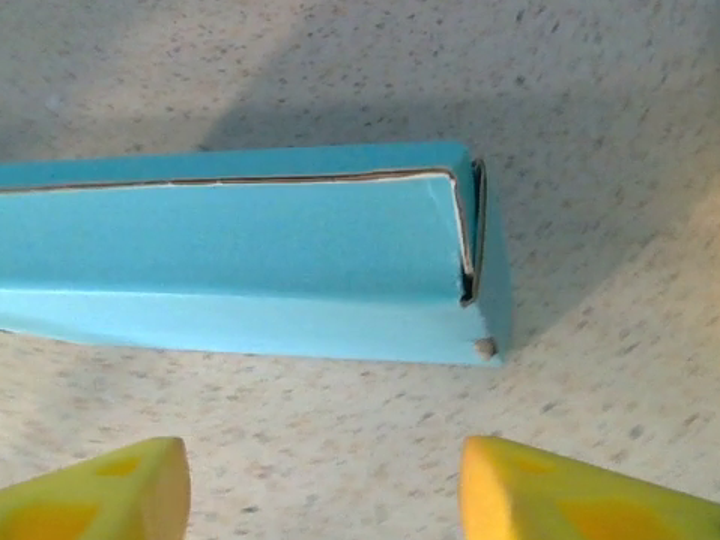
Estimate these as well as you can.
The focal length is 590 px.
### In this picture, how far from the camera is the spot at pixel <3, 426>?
Roughly 27.9 cm

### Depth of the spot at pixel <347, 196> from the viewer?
Roughly 11.5 cm

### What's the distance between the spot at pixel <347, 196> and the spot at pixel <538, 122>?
Roughly 15.8 cm

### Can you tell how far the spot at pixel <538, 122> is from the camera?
Roughly 24.6 cm

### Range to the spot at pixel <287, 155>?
Roughly 12.5 cm

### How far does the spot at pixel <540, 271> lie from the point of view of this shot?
Roughly 23.2 cm

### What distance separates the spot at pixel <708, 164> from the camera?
Roughly 22.6 cm

